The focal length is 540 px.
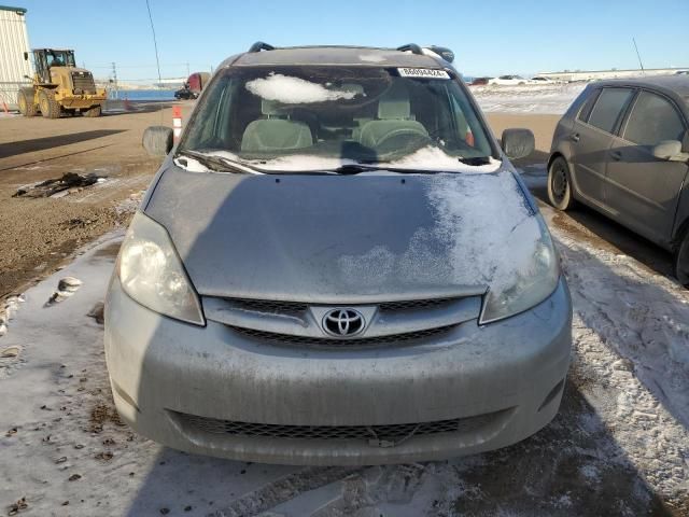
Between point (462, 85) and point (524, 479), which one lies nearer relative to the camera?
point (524, 479)

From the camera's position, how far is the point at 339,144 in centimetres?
303

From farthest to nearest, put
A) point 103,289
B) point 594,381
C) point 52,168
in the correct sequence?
point 52,168
point 103,289
point 594,381

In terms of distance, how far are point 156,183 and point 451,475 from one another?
189 centimetres

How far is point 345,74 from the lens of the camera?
3.31m

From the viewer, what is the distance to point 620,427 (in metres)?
2.56

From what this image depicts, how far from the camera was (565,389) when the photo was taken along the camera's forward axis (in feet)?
9.37

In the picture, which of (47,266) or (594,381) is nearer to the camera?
(594,381)

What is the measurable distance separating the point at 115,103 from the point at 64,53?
45.0 ft

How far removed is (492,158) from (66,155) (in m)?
11.2

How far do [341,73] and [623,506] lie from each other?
2.65 metres

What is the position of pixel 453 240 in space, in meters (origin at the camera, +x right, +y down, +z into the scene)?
(0.44, -0.07, 2.17)

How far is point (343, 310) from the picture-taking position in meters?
1.87

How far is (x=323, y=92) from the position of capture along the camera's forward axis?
3.26 meters

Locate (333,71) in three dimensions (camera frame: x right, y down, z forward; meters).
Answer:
(-0.07, -1.14, 3.30)

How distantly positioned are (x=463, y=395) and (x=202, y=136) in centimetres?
211

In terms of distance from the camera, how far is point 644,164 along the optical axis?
4.86 metres

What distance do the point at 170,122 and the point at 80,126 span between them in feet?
11.9

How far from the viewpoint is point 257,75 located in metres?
3.30

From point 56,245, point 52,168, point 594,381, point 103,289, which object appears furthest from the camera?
point 52,168

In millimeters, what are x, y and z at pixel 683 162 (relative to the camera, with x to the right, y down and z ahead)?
(2729, -777, 4363)

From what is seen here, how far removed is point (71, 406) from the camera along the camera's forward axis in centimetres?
257

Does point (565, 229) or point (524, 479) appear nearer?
point (524, 479)
